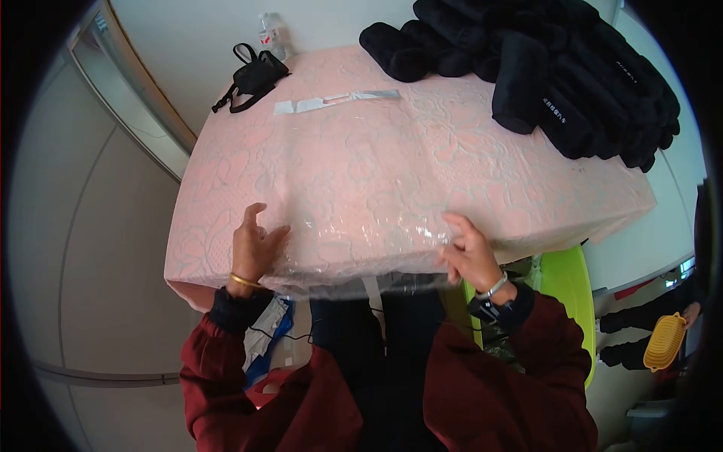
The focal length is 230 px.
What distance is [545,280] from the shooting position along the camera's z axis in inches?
30.76

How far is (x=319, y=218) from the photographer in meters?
0.383

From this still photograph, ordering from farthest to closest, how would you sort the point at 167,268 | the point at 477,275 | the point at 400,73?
the point at 400,73
the point at 167,268
the point at 477,275

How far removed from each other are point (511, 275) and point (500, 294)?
68.5cm

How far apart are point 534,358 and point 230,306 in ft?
1.467

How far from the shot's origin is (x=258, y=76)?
56.0 cm

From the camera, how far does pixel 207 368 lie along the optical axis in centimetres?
21.9

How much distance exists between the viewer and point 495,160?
405 mm

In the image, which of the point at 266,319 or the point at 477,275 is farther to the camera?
the point at 266,319

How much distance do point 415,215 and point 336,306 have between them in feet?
1.019

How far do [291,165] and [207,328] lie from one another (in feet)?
1.086

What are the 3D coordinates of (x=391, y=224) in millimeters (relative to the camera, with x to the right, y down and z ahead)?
(49, -19, 368)

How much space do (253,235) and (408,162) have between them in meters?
0.298

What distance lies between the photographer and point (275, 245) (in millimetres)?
343

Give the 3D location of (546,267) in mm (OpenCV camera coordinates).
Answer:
(837, 138, 784)

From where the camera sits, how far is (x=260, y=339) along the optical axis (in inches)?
36.21

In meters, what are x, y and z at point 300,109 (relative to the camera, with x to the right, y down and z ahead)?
(-0.144, -0.308, 0.486)

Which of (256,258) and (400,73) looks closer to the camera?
(256,258)

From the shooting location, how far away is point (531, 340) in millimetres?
243

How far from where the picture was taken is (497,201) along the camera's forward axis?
1.221 ft

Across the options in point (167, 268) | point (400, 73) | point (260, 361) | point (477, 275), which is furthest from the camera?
point (260, 361)

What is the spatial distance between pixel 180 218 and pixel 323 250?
1.188 feet

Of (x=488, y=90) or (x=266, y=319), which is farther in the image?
(x=266, y=319)
